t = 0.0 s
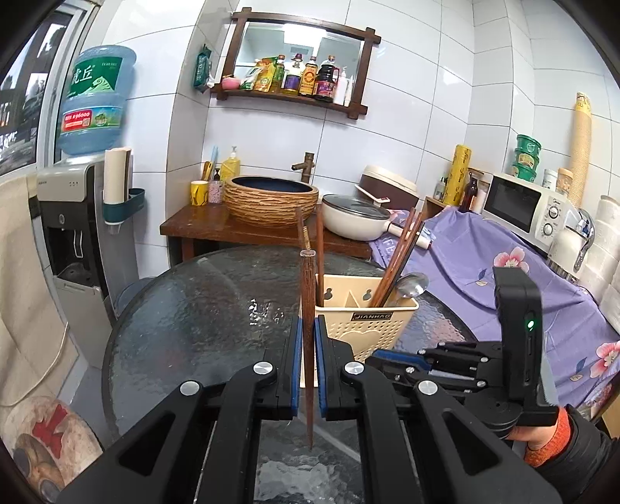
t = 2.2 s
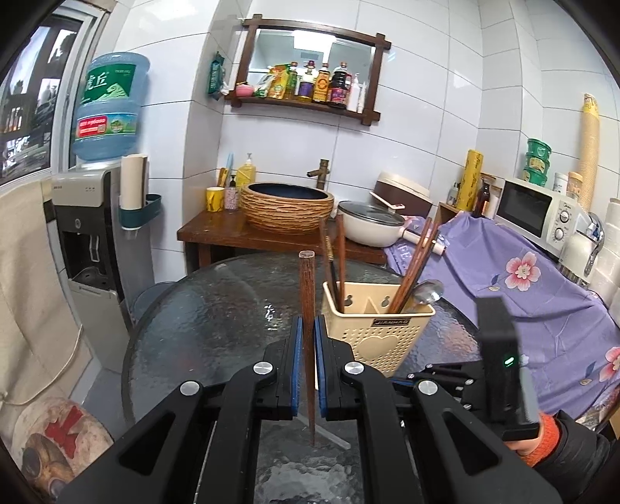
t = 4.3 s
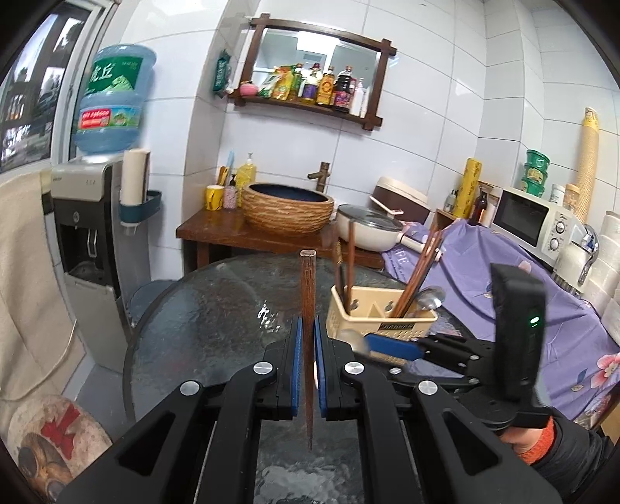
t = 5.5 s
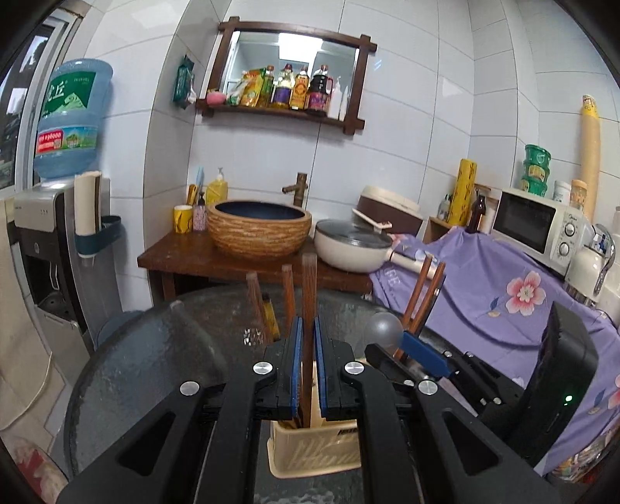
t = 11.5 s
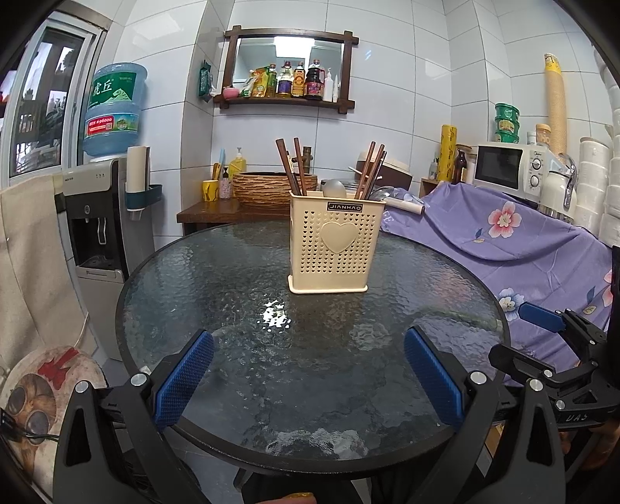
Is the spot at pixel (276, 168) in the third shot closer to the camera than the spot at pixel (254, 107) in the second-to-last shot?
No

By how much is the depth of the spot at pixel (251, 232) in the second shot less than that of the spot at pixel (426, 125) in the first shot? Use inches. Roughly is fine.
8 in

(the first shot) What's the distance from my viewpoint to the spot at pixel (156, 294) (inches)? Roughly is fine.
~16 in

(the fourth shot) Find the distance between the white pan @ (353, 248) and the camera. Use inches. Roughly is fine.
~29 in

